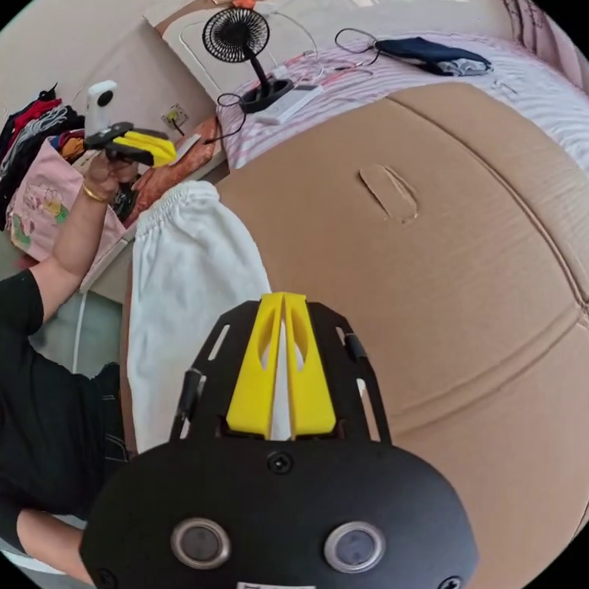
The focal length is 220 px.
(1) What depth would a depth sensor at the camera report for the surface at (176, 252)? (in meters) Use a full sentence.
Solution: The distance from the camera to the surface at (176, 252) comes out to 0.391 m.
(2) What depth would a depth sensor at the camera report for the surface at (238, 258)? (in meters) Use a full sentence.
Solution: The distance from the camera to the surface at (238, 258) comes out to 0.336 m.
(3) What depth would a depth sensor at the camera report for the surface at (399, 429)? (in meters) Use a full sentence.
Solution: The distance from the camera to the surface at (399, 429) comes out to 0.212 m.
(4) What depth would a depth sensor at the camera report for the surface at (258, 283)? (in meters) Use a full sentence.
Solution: The distance from the camera to the surface at (258, 283) comes out to 0.314 m.
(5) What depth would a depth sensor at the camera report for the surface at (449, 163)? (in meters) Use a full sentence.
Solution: The distance from the camera to the surface at (449, 163) comes out to 0.302 m.
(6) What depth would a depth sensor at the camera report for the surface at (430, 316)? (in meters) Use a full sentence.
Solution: The distance from the camera to the surface at (430, 316) comes out to 0.246 m.
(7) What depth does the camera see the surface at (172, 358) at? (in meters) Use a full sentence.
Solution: In camera coordinates, the surface at (172, 358) has a depth of 0.328 m.
